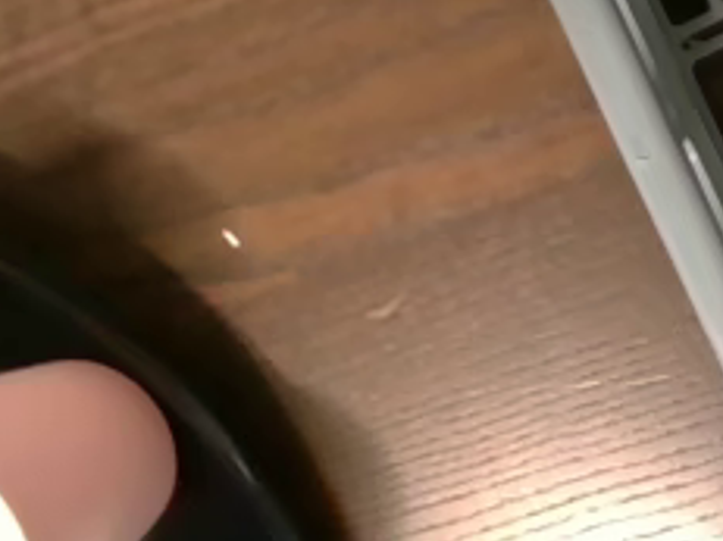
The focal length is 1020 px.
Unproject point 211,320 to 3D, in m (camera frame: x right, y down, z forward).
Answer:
(-0.042, 0.015, 0.312)

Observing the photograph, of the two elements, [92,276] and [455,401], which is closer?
[455,401]

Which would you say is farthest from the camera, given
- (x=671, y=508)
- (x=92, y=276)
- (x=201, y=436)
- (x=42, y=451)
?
(x=92, y=276)

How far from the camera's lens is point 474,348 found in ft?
0.947

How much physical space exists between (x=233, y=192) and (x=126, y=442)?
7.5 centimetres

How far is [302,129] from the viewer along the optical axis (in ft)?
0.962

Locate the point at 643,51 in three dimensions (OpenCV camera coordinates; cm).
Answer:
(4.9, -3.8, 17.1)

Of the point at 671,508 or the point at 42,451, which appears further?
the point at 671,508

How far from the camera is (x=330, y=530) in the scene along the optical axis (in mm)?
313

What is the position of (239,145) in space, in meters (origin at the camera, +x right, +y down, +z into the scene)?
(-0.033, -0.035, 0.300)

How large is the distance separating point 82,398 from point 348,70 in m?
0.113

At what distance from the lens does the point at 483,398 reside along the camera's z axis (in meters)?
0.290

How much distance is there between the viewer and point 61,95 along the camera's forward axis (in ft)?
1.032

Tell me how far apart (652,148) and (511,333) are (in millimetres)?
125

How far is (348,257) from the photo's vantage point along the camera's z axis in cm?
29.5

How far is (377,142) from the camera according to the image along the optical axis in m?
0.287

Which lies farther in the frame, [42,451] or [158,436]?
[158,436]

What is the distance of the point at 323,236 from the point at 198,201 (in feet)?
0.125

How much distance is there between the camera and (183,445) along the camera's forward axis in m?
0.316

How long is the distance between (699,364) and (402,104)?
0.109 metres

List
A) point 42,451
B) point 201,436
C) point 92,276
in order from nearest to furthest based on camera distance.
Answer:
point 42,451 < point 201,436 < point 92,276

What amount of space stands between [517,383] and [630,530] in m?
0.054

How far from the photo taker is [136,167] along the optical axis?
12.24 inches
